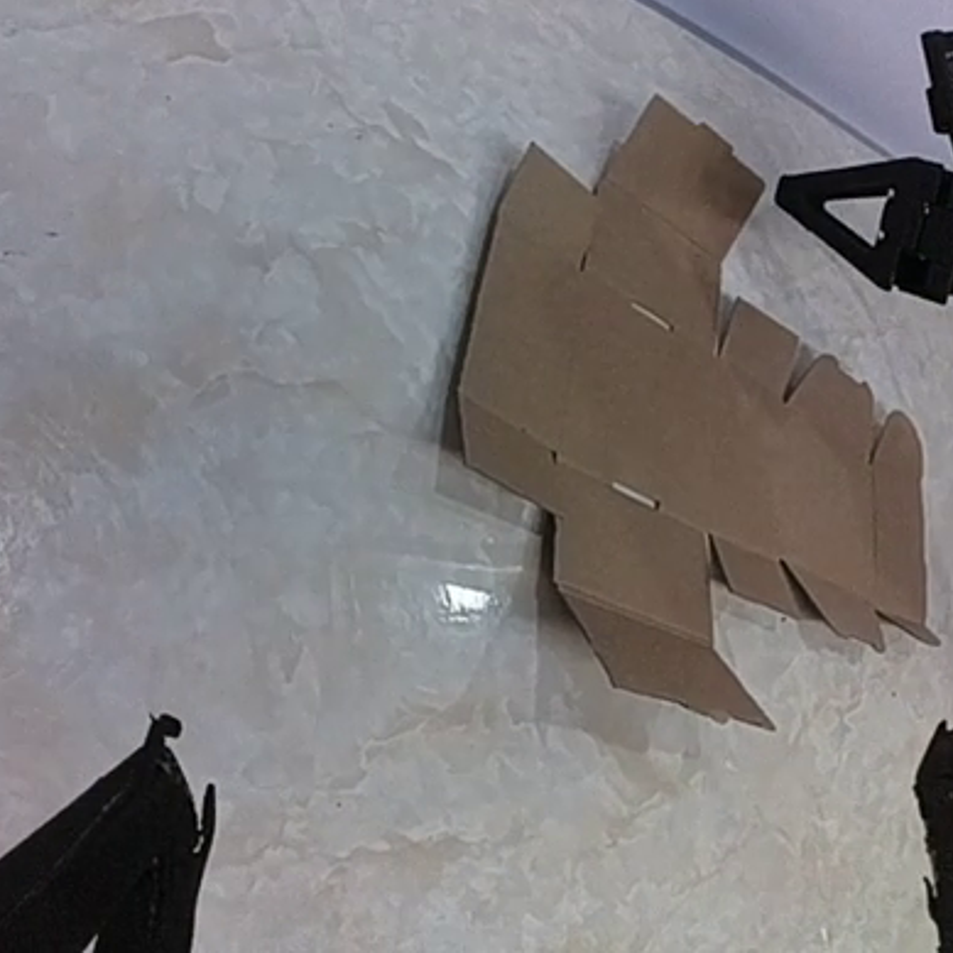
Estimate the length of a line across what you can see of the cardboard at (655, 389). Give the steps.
Real size ≈ 28.1 cm
Opposite edges: (518, 169), (798, 616)
Apparent size = √((798 - 518)² + (616 - 169)²) = 527 px
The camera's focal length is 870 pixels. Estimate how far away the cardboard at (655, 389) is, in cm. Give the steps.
Distance from the camera = focal length × real size / apparent size = 870 × 28.1 / 527 = 46.4 cm
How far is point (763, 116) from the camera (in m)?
0.645
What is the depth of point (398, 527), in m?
0.320
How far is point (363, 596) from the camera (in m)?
0.301
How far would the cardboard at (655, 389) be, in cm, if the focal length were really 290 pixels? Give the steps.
Distance from the camera = focal length × real size / apparent size = 290 × 28.1 / 527 = 15.5 cm
